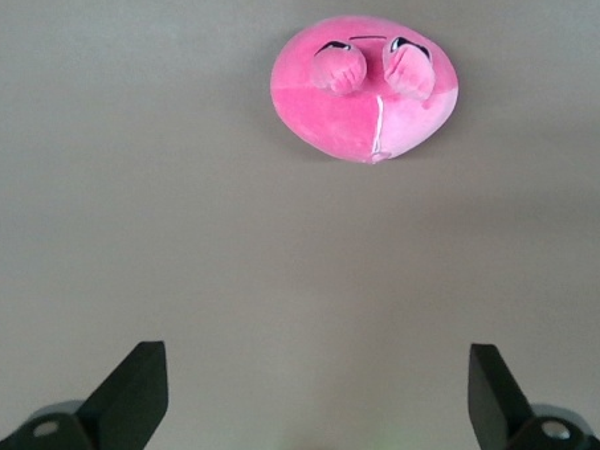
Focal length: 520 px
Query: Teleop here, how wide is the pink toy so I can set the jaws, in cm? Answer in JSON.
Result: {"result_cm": 18.6}
